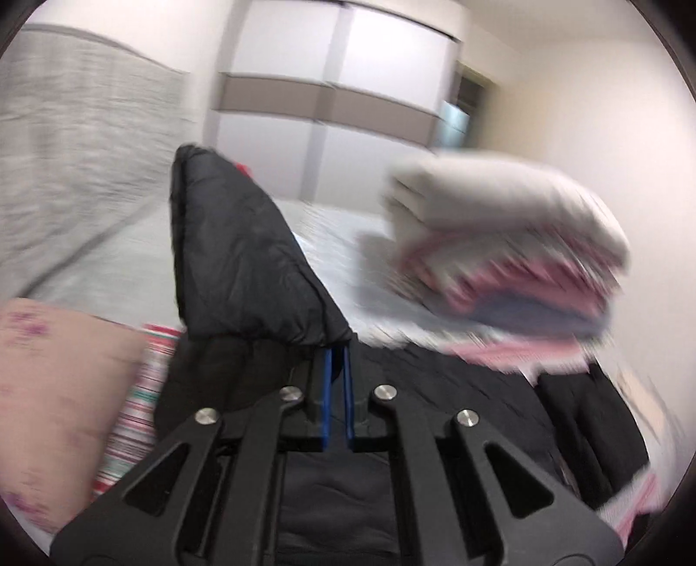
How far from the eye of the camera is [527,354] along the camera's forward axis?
0.529 meters

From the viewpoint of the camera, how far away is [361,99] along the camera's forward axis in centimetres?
145.2

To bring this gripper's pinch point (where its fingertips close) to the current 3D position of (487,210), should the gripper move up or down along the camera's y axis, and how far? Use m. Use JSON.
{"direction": "up", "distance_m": 0.173}

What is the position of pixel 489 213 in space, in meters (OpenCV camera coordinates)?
(0.306, -0.132, 0.472)

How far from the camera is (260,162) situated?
165.9 centimetres

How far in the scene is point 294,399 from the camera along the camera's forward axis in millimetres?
75

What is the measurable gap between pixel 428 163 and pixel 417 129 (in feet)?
4.590

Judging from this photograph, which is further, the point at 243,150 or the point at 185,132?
the point at 243,150

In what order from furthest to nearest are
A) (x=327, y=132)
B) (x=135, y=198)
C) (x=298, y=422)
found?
(x=327, y=132) → (x=135, y=198) → (x=298, y=422)

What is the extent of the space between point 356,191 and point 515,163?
4.851 feet

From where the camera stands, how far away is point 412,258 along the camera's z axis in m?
0.593

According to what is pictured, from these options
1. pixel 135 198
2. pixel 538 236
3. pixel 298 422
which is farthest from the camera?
pixel 135 198

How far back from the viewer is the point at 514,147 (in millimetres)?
1772

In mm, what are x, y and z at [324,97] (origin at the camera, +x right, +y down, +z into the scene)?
(-94, -1165, 1432)

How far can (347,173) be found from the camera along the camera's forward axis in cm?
178.0

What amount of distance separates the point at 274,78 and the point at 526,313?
1.809 meters

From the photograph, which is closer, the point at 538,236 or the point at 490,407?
the point at 490,407

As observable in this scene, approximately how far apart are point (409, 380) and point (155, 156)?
3.890 ft

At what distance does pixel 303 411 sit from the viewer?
0.075 meters

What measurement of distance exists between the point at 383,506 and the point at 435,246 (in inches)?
20.01

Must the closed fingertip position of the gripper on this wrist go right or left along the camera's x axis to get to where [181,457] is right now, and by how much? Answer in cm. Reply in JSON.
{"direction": "left", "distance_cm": 4.2}

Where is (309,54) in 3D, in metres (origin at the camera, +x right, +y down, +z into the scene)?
(-0.186, -1.420, 1.243)

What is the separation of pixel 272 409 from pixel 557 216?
0.681m

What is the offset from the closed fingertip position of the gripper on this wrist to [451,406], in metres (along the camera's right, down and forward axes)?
(0.164, 0.151, 0.203)

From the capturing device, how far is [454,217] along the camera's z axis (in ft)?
1.624

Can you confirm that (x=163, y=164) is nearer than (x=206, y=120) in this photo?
Yes

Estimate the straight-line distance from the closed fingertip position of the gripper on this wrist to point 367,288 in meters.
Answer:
0.577
